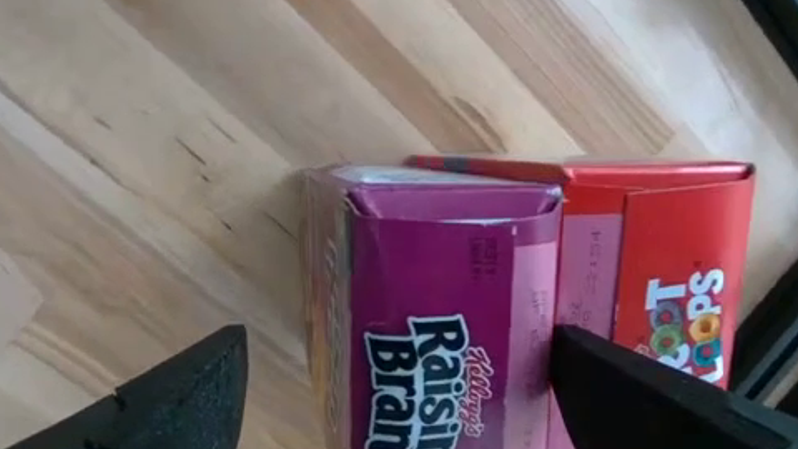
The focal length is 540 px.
- How far do you have to raise or lower the gripper, in its own frame, to point straight at the red box at (659, 315)? (Unit: millimeters) Format: JSON Positive means down.
- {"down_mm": -3}
- how far is the red box at (659, 315) off the gripper centerline, left or right? (Unit: millimeters) Format: JSON Positive means right.
- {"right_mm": 53}
- What is the projected distance from the fingertips to the red box at (659, 315) along the approach direction? (Unit: millimeters) Format: JSON
- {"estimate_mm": 8}
- How far off is the upright purple Raisin Bran box at (443, 370) from the hand's fingertips? (Unit: millimeters) Format: JSON
- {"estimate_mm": 12}
